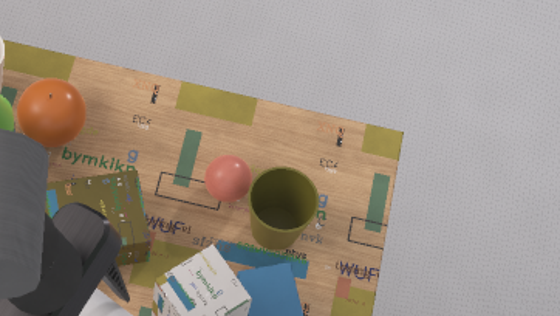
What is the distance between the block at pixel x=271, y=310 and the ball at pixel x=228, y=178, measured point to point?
I get 18 cm.

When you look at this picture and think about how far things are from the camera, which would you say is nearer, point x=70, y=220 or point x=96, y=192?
Point x=70, y=220 is nearer the lens.

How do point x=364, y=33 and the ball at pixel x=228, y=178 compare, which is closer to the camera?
Pretty sure it's the ball at pixel x=228, y=178.

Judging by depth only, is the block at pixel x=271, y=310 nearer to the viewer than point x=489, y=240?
Yep

